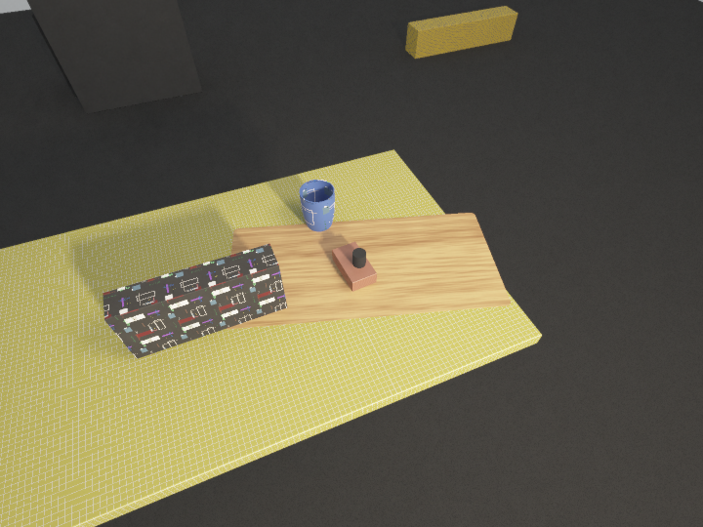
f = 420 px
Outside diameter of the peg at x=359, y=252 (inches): 0.9
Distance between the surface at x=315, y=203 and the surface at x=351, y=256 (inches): 4.5
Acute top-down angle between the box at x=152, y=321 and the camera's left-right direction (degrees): 23
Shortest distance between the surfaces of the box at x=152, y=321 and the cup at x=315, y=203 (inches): 5.5
